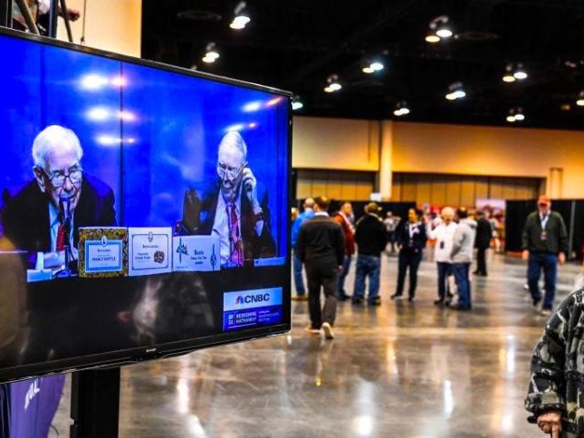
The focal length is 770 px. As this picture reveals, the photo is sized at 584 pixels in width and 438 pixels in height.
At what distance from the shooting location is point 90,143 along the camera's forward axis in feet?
6.03

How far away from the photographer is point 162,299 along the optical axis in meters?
2.04

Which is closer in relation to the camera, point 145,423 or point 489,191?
point 145,423

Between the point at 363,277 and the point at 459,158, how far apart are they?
72.3 feet

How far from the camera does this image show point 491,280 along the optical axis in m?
18.1

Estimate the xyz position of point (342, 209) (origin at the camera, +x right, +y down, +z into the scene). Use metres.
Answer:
(0.88, -0.16, 13.39)

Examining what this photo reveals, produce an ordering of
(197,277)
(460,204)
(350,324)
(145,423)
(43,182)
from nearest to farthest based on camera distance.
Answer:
(43,182)
(197,277)
(145,423)
(350,324)
(460,204)

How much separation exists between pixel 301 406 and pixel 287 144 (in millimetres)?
3839

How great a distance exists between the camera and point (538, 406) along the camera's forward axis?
9.68 feet

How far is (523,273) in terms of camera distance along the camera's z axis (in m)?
20.2

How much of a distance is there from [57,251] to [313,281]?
24.7 ft

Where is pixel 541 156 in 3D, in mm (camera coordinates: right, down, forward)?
(11083, -2785, 34263)

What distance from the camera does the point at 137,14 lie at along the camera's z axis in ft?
26.4

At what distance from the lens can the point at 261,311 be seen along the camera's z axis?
2.37 m

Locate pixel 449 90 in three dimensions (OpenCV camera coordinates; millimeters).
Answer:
(4922, -4029, 24146)

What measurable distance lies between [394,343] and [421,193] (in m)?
25.5

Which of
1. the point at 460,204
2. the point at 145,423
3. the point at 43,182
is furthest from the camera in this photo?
the point at 460,204

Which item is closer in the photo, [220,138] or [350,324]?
[220,138]

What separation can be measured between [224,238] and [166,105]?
424mm

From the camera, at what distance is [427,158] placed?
3322cm

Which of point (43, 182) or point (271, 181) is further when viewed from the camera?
point (271, 181)

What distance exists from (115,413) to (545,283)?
35.4ft

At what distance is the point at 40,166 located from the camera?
1.74m
